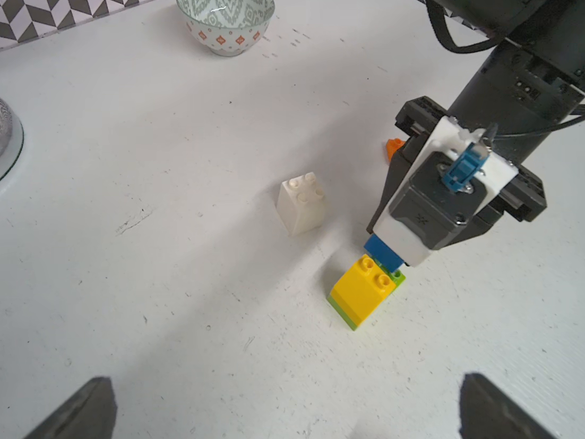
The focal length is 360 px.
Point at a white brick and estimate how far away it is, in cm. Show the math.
Location: (301, 202)
Endpoints: (292, 178), (310, 230)
Size in the image = sqrt((310 - 292)**2 + (230 - 178)**2) = 55 px
True size ~ 4.7 cm
Distance from the camera = focal length * true size / size in the image = 360 * 4.7 / 55 = 30.8 cm
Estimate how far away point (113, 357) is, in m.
0.24
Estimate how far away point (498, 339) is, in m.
0.28
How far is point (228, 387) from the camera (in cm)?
23.6
